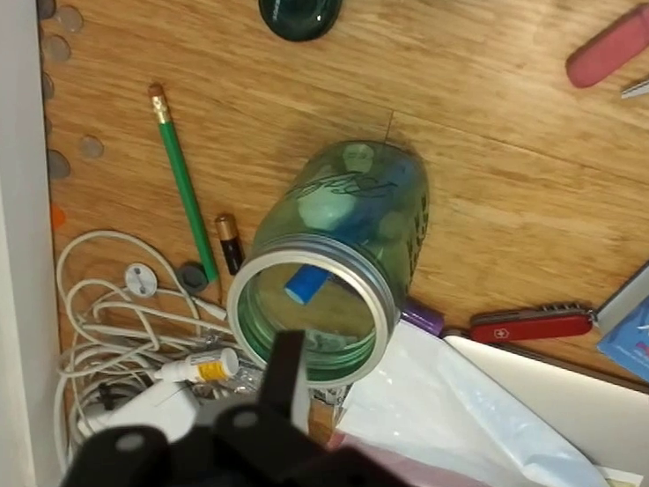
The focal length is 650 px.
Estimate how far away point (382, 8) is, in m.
0.401
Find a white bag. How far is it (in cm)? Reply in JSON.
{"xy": [460, 403], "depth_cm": 51.4}
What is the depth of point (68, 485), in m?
0.098
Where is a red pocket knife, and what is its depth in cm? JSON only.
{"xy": [534, 324], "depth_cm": 47.5}
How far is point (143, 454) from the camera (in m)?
0.105
